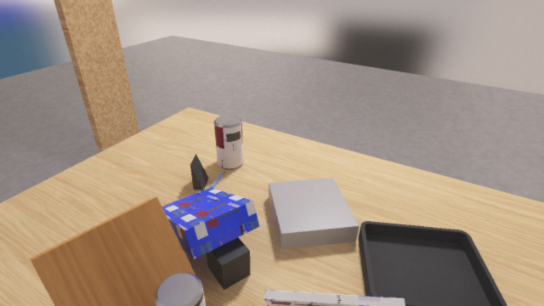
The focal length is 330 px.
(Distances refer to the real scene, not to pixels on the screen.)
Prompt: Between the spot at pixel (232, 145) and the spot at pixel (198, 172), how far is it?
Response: ~100 mm

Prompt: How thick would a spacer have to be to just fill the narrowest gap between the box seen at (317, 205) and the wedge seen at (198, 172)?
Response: ~146 mm

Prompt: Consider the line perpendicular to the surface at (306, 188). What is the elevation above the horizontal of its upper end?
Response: ~90°

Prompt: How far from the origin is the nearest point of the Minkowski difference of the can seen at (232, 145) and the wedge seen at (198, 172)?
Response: ~45 mm

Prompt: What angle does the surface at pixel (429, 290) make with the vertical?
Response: ~90°

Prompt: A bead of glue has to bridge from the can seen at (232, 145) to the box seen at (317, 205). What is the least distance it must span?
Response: ~132 mm

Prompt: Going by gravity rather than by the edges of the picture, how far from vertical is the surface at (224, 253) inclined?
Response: ~90°

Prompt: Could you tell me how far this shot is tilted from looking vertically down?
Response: ~59°

